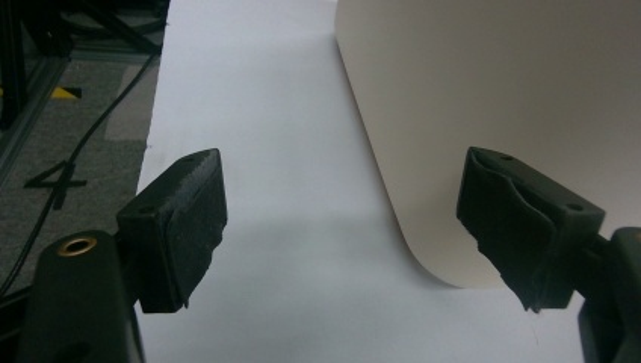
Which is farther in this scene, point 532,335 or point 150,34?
point 150,34

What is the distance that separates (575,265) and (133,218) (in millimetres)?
97

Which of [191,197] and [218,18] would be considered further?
[218,18]

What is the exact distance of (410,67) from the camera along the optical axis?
16.9cm

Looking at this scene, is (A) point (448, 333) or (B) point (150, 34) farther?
(B) point (150, 34)

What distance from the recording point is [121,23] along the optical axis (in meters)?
1.160

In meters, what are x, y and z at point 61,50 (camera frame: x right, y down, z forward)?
(-0.897, -0.453, 1.129)

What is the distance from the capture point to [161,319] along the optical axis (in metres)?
0.135

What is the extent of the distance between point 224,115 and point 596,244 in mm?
191

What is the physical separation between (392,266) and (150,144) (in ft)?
0.492

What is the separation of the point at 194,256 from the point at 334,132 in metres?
0.150

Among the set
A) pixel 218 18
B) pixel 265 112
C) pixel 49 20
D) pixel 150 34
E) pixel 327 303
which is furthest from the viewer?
pixel 150 34

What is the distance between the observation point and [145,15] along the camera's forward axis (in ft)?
4.426

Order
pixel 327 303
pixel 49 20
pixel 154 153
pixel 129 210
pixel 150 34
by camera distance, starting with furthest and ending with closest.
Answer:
pixel 150 34 > pixel 49 20 > pixel 154 153 > pixel 327 303 > pixel 129 210

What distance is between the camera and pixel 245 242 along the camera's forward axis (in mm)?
162

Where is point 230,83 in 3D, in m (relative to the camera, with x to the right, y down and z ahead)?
(-0.061, -0.067, 0.227)

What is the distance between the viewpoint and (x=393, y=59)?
0.184 meters

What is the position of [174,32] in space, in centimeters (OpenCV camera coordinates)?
(-11.1, -11.4, 24.9)

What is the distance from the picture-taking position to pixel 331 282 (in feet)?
0.519

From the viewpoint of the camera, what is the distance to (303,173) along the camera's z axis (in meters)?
0.193

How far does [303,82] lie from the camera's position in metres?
0.240

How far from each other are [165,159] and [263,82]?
0.090 metres
